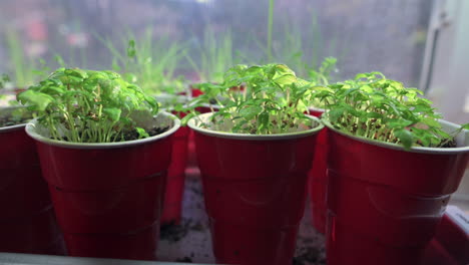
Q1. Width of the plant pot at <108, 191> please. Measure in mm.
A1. roughly 101 millimetres

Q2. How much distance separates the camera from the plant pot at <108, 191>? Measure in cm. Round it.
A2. roughly 21 centimetres

